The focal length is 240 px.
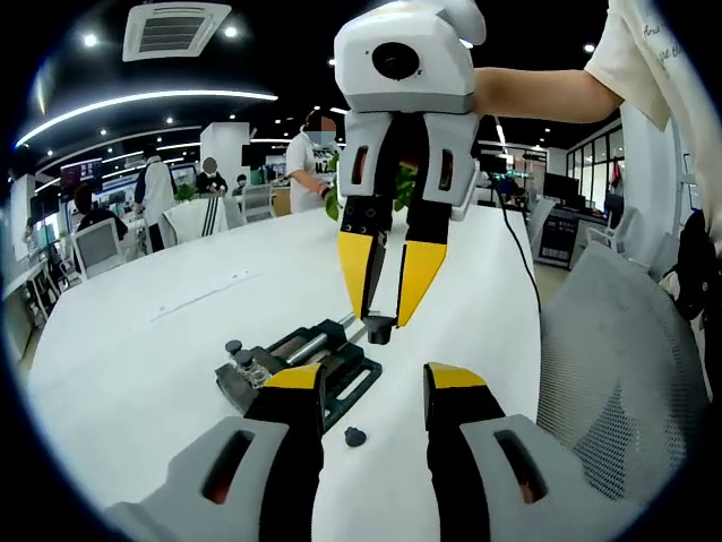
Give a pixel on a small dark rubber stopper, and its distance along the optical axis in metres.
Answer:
[378,330], 0.128 metres

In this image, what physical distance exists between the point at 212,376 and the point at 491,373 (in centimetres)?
34.1

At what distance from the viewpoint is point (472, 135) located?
0.347ft

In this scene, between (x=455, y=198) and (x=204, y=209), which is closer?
(x=455, y=198)

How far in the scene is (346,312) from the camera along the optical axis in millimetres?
373

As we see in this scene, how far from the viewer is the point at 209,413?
18.1 cm

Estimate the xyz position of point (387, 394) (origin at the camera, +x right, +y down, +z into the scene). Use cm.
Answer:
(2.7, 13.1, 22.9)

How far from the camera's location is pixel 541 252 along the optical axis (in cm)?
244.6

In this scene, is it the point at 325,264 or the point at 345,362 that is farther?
the point at 325,264

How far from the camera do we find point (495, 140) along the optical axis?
4.288m

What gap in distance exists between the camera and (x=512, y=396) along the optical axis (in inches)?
7.85

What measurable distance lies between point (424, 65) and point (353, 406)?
275mm

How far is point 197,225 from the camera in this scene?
996 millimetres

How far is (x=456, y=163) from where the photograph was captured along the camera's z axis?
0.111 meters

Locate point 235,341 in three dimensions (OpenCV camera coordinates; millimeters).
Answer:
(-127, 72, 211)

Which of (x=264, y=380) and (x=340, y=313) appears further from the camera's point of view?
(x=340, y=313)

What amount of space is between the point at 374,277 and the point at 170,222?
1.199 m

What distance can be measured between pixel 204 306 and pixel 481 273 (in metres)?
0.604
